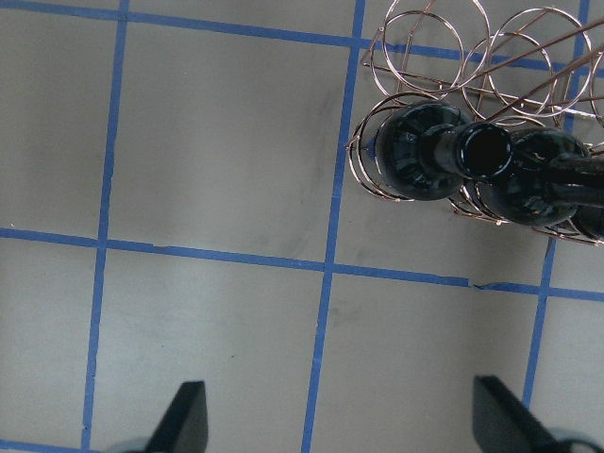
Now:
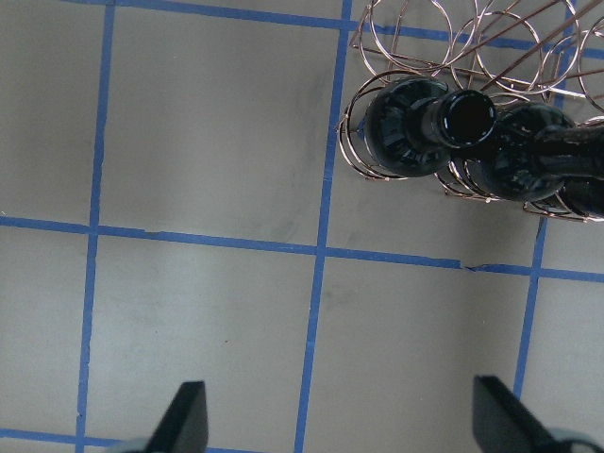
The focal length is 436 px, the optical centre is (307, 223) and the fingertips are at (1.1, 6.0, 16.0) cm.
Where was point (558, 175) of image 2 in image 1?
[571, 203]
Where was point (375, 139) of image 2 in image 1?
[386, 160]
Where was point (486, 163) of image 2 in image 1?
[498, 187]
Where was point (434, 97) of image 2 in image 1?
[448, 124]
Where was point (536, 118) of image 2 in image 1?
[549, 145]
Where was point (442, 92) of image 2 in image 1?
[454, 118]
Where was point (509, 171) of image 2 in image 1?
[521, 196]
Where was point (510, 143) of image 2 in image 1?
[522, 169]
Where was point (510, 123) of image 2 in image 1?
[523, 148]
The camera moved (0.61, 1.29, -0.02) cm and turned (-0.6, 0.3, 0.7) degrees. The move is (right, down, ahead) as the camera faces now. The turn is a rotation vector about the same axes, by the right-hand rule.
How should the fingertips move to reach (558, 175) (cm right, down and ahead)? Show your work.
Same point in image 1: (571, 203)
Lens distortion: small
Without the rotation = (571, 203) rotated by (0.6, -0.3, -0.7) degrees = (568, 195)
Shift in y = 195 - 175 = 20 px
Pixels from centre = 195 - 223 = -28 px
Depth = (focal length · move down - pixels from centre · move ahead) / shift = (436 · 1.29 - (-28) · (-0.02)) / 20 = (562.44 - 0.56) / 20 = 561.88 / 20 = 28.1 cm
Right of the camera = (x - centre x) · depth / focal length = (558 - 307) · 28.1 / 436 = 16.2 cm
Down from the camera = (y - centre y) · depth / focal length = (175 - 223) · 28.1 / 436 = -3.1 cm
Offset = (right, down, depth) - fingertips = (16.2, -3.1, 28.1) - (1.1, 6.0, 16.0) = (15.1, -9.1, 12.1) cm
Would the fingertips close on that exact spot? no
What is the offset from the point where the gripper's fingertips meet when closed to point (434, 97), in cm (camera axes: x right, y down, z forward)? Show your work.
Same point in image 1: (448, 124)
Lens distortion: small
Without the rotation = (448, 124) rotated by (0.6, -0.3, -0.7) degrees = (445, 118)
Shift in y = 118 - 97 = 21 px
Pixels from centre = 118 - 223 = -105 px
Depth = (focal length · move down - pixels from centre · move ahead) / shift = (436 · 1.29 - (-105) · (-0.02)) / 21 = (562.44 - 2.1) / 21 = 560.34 / 21 = 26.7 cm
Right of the camera = (x - centre x) · depth / focal length = (434 - 307) · 26.7 / 436 = 7.8 cm
Down from the camera = (y - centre y) · depth / focal length = (97 - 223) · 26.7 / 436 = -7.7 cm
Offset = (right, down, depth) - fingertips = (7.8, -7.7, 26.7) - (1.1, 6.0, 16.0) = (6.7, -13.7, 10.7) cm
Would the fingertips close on that exact spot? no
